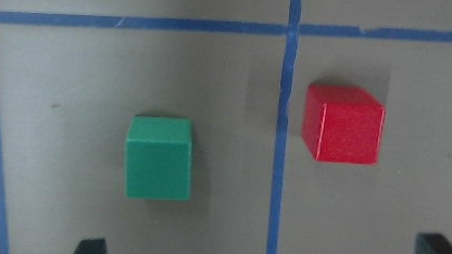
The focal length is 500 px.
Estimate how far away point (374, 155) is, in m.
0.423
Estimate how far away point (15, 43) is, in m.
0.428
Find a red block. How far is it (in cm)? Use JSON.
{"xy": [342, 122], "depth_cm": 41.4}
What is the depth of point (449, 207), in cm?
50.2
